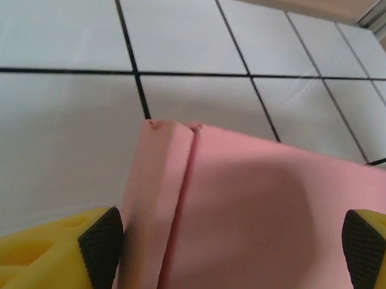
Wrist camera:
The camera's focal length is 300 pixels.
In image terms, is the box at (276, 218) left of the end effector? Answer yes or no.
No
